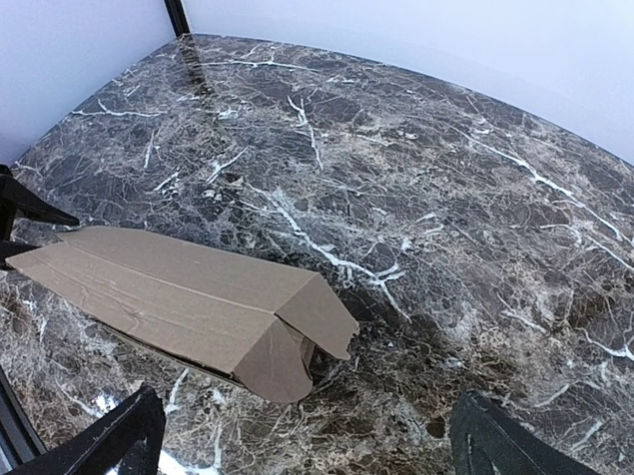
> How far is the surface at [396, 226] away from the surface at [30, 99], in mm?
They're about 749 mm apart.
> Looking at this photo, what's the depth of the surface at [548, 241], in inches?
Depth: 12 in.
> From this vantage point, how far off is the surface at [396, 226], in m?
Around 0.33 m.
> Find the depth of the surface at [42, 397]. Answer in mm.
Maybe 243 mm.
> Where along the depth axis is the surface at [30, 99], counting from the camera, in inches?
Looks like 20 in.
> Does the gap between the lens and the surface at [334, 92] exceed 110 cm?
No.
